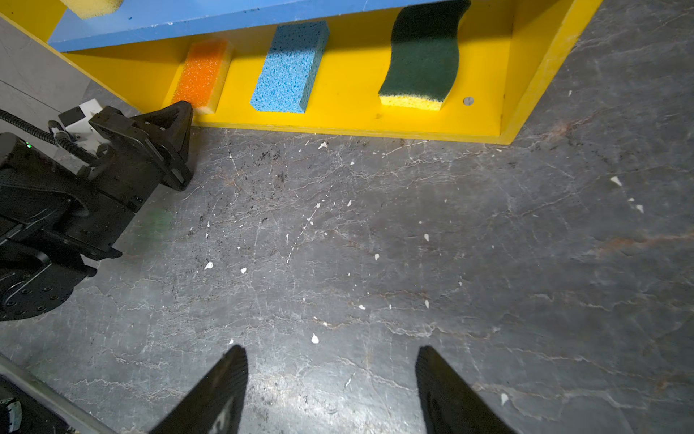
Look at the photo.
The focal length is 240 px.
Prompt: Using depth, how far is the point at (150, 174) from the point at (346, 194)? Reply in plain English.
Response: As the crow flies, the point at (150, 174) to the point at (346, 194) is 235 millimeters.

Prompt: which of the point at (56, 91) and the point at (368, 348) does the camera see from farther away
Reply in plain English.
Response: Measured from the camera, the farther of the point at (56, 91) and the point at (368, 348) is the point at (56, 91).

Prompt: Need depth of the point at (150, 174) from the camera. Reply in plain English.
Response: Measured from the camera, the point at (150, 174) is 292 millimeters away.

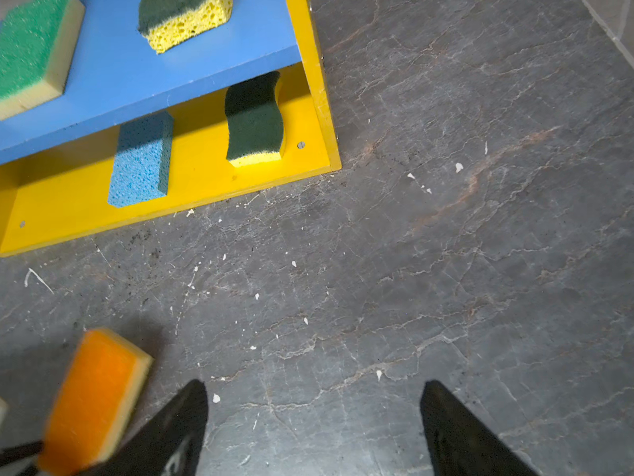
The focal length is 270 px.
Prompt: Using depth, how far is the point at (339, 362) from the point at (483, 261)? Reply in plain English.
Response: As the crow flies, the point at (339, 362) to the point at (483, 261) is 157 millimeters.

Prompt: Need depth of the point at (273, 138) from the camera. Reply in plain English.
Response: Measured from the camera, the point at (273, 138) is 303 millimeters away.

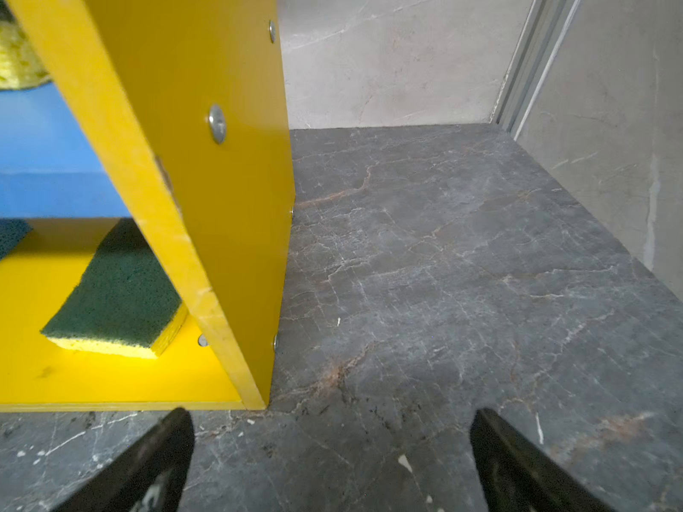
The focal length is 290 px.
Prompt: Using depth, how far is the point at (615, 434) from the point at (562, 94)? Reply in plain English.
Response: As the crow flies, the point at (615, 434) to the point at (562, 94) is 382 millimeters.

Prompt: Need depth of the point at (615, 434) from the camera. Reply in plain English.
Response: Measured from the camera, the point at (615, 434) is 164 millimeters away.

